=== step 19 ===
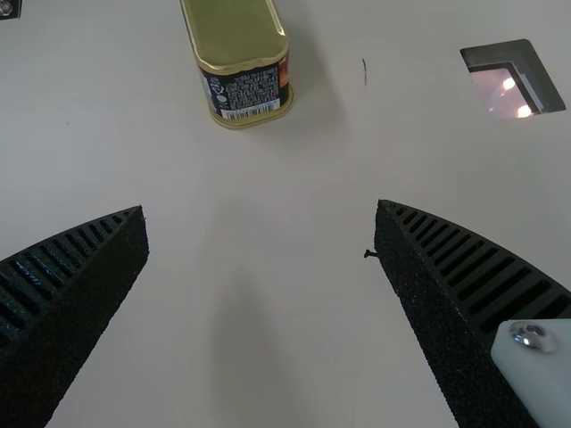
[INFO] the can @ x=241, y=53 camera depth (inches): 7.4
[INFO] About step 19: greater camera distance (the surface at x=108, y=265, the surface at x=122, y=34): surface at x=122, y=34
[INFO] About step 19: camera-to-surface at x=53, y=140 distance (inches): 9.1
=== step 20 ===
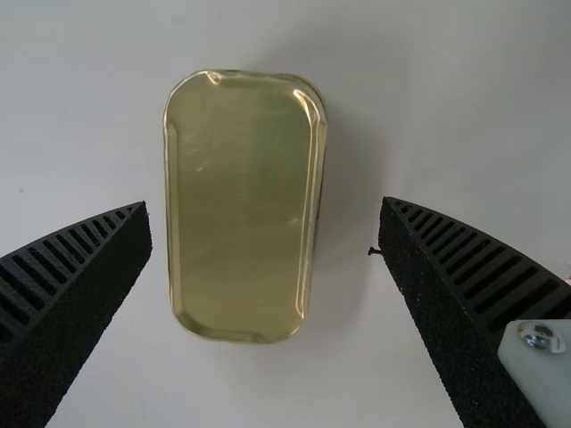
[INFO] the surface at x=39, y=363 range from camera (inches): 2.7
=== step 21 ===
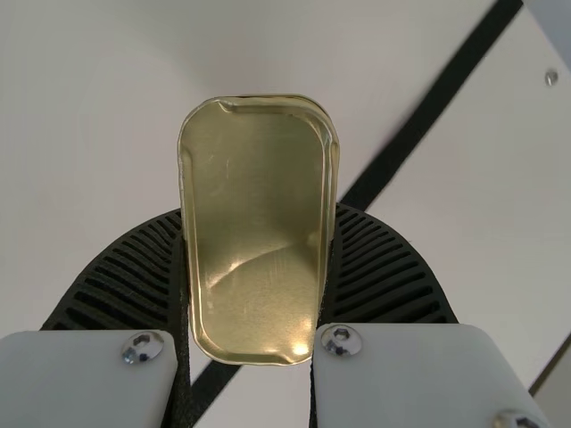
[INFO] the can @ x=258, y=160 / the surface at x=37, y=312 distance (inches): 9.2
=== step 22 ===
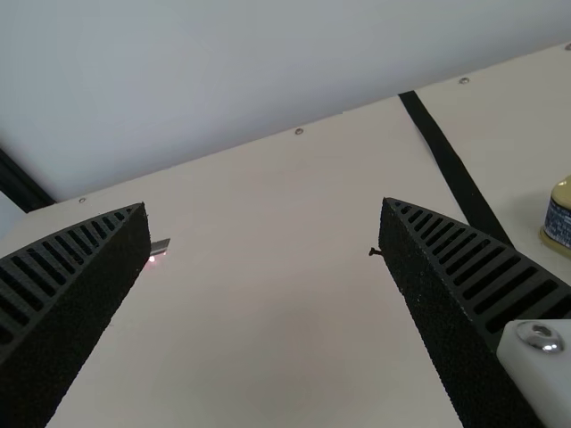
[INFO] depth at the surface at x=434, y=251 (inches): 3.6
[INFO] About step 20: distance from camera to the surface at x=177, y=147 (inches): 4.4
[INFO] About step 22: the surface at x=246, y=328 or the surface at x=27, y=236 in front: surface at x=246, y=328
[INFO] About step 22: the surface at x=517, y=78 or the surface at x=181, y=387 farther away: surface at x=517, y=78
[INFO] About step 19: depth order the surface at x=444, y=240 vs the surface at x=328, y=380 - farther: surface at x=328, y=380
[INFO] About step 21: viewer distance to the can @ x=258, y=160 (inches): 3.9
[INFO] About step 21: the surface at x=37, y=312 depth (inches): 9.5
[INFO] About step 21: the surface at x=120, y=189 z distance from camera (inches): 9.6
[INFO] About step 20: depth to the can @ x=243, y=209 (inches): 4.6
